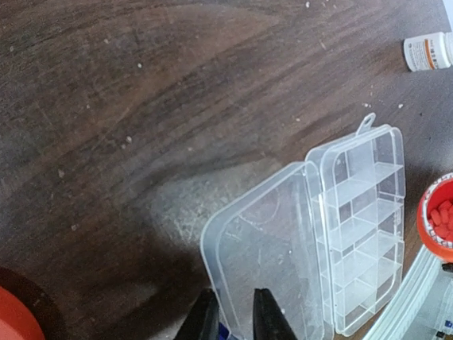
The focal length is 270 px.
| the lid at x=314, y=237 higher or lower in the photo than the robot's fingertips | higher |
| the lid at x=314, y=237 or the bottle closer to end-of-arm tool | the lid |
